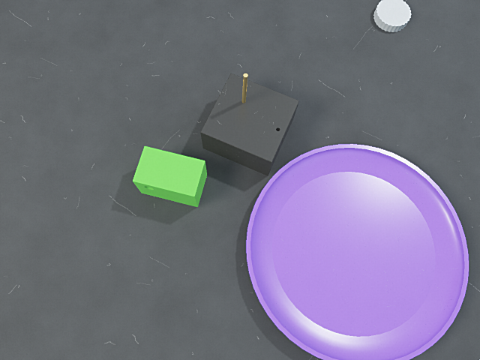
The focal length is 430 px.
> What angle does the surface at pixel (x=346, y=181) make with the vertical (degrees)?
90 degrees
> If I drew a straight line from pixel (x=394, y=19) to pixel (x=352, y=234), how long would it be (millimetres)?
299 mm
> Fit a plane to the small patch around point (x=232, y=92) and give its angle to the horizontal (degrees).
0 degrees
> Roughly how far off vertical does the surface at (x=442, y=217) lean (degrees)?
62 degrees
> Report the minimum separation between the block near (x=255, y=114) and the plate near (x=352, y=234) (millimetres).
8 mm
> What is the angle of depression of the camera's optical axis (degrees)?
73 degrees
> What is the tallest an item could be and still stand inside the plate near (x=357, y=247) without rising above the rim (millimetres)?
15 mm
